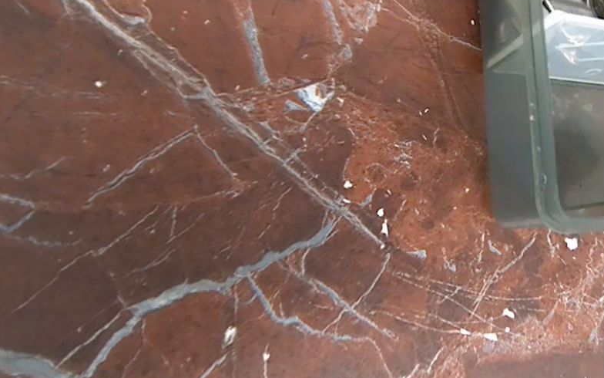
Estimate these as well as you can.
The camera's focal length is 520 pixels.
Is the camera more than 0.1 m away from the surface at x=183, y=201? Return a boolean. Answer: true
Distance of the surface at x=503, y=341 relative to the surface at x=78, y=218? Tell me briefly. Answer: From the surface at x=78, y=218 to the surface at x=503, y=341 it is 0.149 m.
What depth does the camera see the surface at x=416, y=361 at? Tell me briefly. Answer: From where the picture was taken, the surface at x=416, y=361 is about 0.192 m away.
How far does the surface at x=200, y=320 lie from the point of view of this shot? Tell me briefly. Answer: The z-distance from the camera to the surface at x=200, y=320 is 0.184 m.
